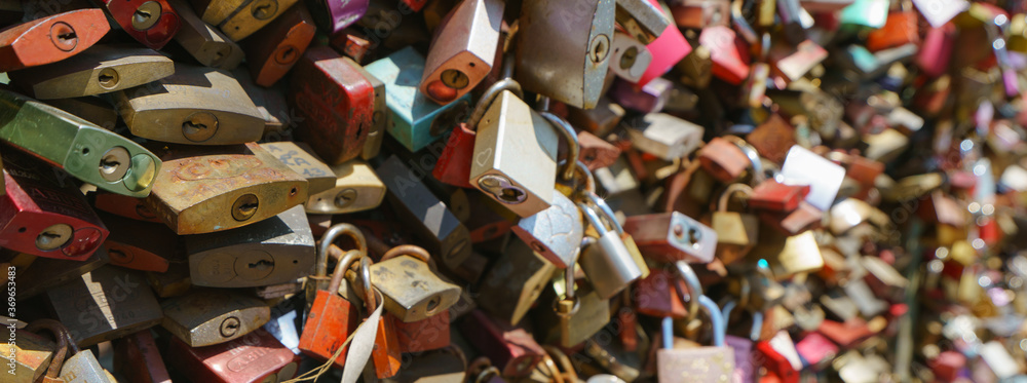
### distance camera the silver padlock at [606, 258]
30.4 centimetres

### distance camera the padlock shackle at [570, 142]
29.1 centimetres

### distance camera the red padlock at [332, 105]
26.7 centimetres

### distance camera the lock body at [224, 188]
22.5 centimetres

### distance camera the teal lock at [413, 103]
27.8 centimetres

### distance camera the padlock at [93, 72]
21.4 centimetres

